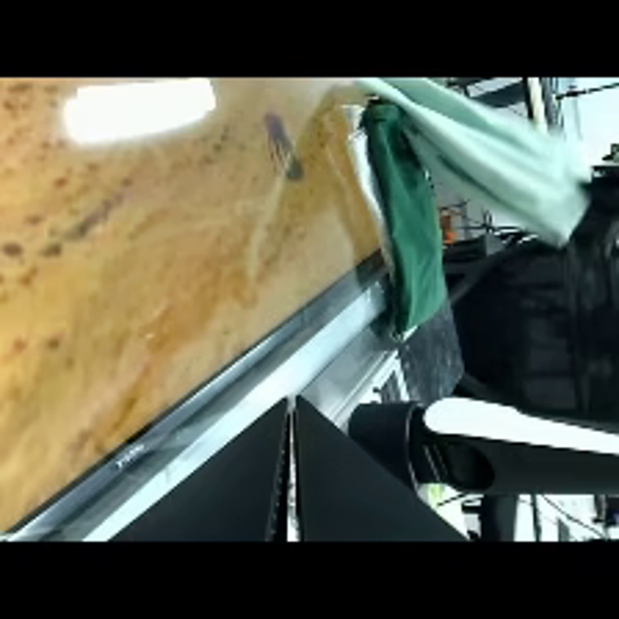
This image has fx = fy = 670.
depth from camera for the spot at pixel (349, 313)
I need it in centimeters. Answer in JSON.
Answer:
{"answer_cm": 82.0}
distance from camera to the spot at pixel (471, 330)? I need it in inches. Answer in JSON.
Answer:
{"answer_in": 68.1}
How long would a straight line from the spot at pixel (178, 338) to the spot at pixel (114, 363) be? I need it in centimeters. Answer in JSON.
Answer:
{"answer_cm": 7.6}
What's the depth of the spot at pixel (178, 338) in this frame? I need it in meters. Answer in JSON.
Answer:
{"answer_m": 0.553}
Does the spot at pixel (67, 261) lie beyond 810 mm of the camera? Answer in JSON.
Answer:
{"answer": false}
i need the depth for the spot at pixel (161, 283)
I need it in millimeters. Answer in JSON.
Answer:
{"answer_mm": 540}
